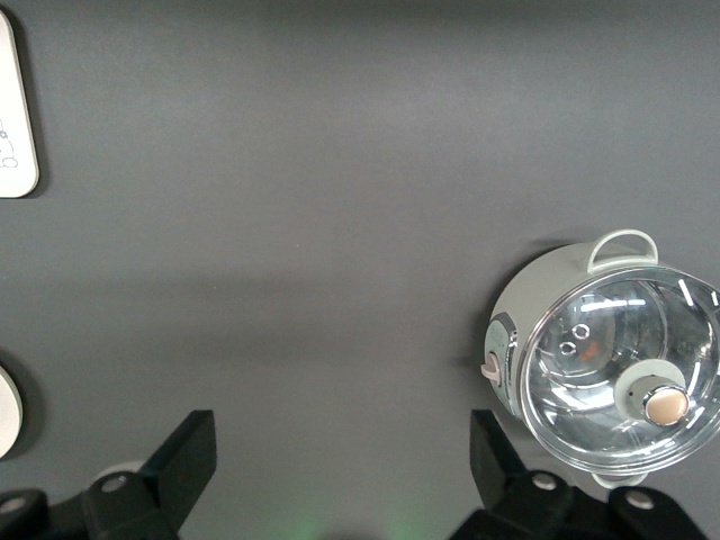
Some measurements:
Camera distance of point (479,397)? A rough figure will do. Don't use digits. Six hundred four millimetres
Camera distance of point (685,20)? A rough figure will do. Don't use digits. Four hundred eighty-four millimetres
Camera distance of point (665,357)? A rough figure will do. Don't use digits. Four hundred ninety-three millimetres
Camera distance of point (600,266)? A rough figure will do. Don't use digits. Four hundred fifty-eight millimetres
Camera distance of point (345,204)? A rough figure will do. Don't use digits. Five hundred thirty-nine millimetres
